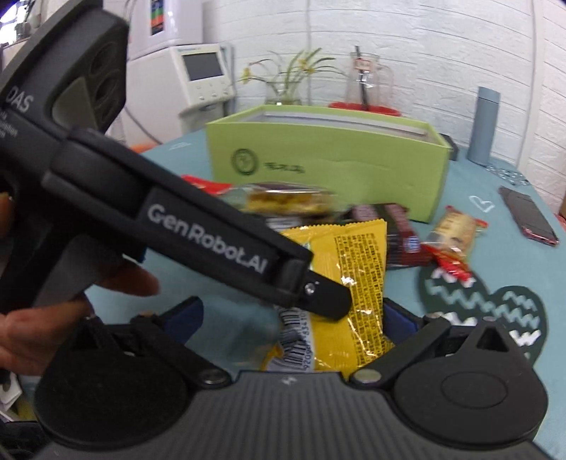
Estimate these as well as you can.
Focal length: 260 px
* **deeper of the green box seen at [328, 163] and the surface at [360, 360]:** green box seen at [328, 163]
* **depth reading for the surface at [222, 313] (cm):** 18
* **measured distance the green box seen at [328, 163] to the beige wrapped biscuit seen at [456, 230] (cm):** 15
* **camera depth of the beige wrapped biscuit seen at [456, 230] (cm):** 22
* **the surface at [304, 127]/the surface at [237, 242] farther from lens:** surface at [304, 127]
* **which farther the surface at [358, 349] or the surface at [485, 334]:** surface at [358, 349]
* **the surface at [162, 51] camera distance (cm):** 60
